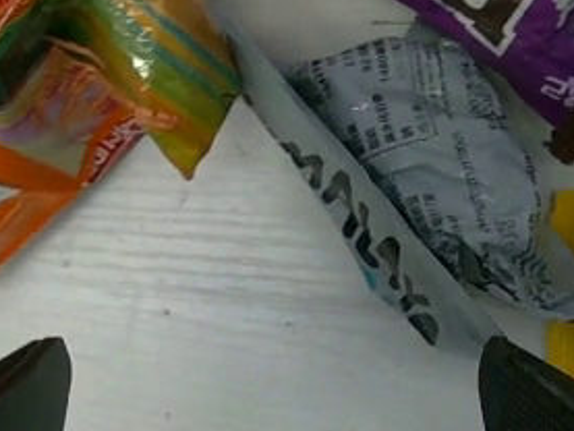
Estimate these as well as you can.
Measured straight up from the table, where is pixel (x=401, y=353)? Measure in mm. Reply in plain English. Its height is 0 mm.
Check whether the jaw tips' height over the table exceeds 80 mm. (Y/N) N
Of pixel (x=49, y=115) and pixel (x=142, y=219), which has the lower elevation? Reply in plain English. It's pixel (x=142, y=219).
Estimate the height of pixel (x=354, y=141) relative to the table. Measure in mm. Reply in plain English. It's 25 mm up.
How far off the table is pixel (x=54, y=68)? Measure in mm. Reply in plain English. It's 38 mm up.
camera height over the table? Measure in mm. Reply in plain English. It's 182 mm up.
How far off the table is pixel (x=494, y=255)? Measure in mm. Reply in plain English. It's 23 mm up.
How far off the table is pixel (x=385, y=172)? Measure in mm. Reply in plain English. It's 26 mm up.
